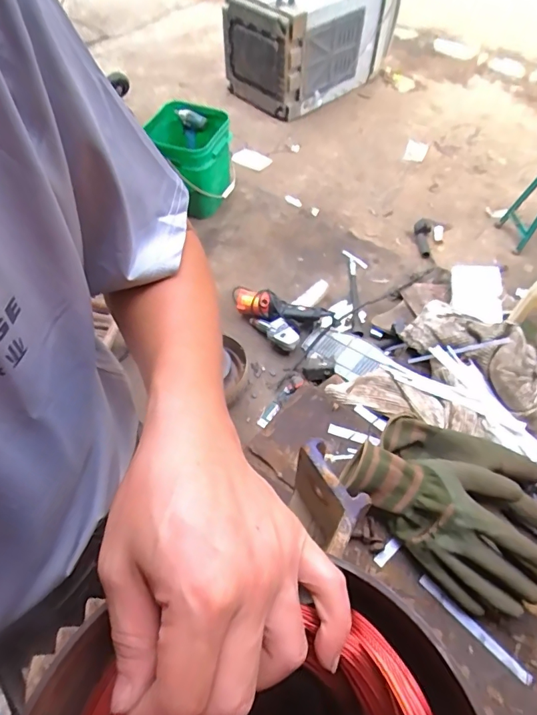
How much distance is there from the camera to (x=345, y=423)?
57.2cm

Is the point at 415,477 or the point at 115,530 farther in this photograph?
the point at 415,477

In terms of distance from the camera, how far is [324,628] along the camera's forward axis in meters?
0.216

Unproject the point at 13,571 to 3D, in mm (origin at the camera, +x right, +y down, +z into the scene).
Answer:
(-188, 158, 333)

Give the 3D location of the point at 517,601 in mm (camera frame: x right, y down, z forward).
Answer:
(244, 238, 441)

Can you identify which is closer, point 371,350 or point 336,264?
point 371,350

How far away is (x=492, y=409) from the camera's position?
0.538m

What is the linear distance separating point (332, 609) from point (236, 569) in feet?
0.201

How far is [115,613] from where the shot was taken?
19.9cm

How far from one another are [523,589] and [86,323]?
0.459m

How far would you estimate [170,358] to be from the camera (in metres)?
0.269

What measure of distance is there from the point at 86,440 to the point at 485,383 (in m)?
0.458

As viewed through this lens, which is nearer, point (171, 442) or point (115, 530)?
point (115, 530)

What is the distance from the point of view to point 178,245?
1.117 feet

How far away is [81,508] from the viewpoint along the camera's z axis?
0.371m

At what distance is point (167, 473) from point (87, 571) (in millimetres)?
292

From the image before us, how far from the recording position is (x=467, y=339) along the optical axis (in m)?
0.589

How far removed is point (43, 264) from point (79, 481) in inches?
7.25

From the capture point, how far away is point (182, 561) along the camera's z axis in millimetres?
184

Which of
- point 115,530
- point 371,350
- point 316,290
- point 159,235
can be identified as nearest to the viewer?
point 115,530

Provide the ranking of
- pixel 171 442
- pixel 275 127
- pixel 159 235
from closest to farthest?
pixel 171 442, pixel 159 235, pixel 275 127

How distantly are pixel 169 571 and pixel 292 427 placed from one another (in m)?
0.398

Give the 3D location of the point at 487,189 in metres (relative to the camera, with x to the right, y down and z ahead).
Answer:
(0.975, -0.750, 2.009)
